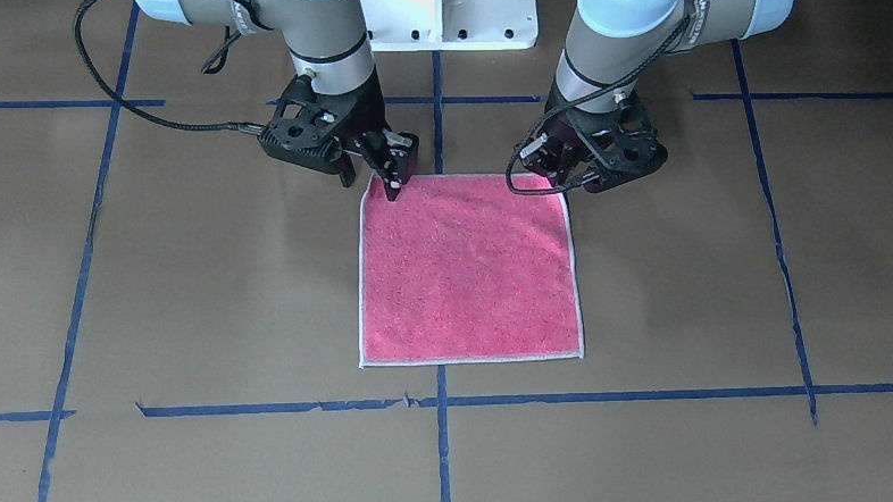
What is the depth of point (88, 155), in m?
0.938
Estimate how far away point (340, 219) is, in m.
0.917
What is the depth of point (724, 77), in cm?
102.7
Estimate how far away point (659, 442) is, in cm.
82.5
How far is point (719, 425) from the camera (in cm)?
83.9
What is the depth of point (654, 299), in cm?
89.3
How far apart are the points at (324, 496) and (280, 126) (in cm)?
36.5
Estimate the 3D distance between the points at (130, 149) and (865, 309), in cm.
88.8
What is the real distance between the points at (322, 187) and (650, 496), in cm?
51.3
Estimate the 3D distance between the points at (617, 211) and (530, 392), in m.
0.252
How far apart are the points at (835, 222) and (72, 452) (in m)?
0.893
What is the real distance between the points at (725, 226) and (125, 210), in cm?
70.7
